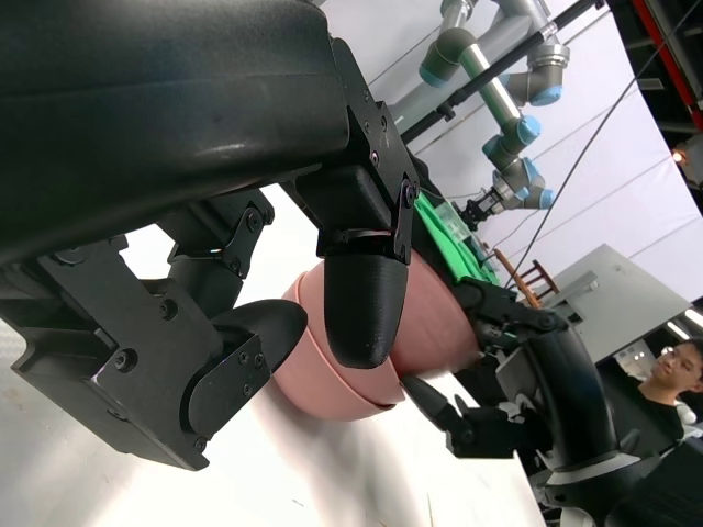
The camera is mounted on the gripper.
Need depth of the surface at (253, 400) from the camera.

about 0.3 metres

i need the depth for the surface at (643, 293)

about 1.6 metres

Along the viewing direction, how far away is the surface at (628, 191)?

about 2.5 metres

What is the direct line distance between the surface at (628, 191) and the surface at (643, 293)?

about 1.2 metres

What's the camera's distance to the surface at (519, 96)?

about 2.5 metres

